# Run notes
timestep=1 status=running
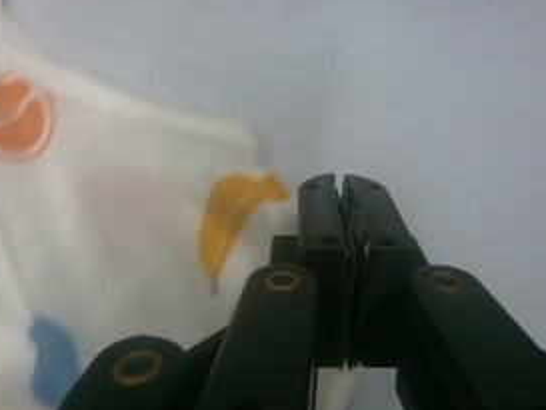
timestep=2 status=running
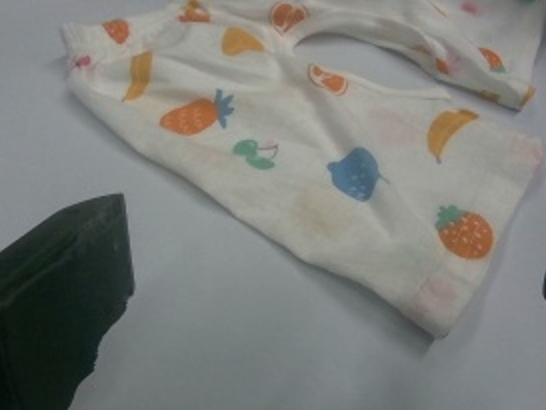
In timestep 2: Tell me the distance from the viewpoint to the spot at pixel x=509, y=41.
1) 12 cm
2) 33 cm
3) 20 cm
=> 2)
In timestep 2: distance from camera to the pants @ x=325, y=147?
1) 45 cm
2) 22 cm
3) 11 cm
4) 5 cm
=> 2)
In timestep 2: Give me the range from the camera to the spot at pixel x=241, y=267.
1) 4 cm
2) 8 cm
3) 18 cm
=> 3)
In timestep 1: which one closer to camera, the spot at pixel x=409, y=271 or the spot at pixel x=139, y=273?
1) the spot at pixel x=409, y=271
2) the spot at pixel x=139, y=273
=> 1)
